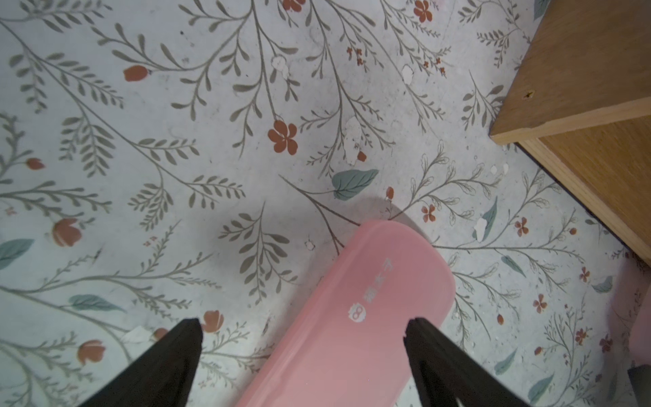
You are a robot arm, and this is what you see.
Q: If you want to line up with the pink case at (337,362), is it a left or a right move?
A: My answer: right.
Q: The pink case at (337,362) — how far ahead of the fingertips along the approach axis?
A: Roughly 10 mm ahead of the tips.
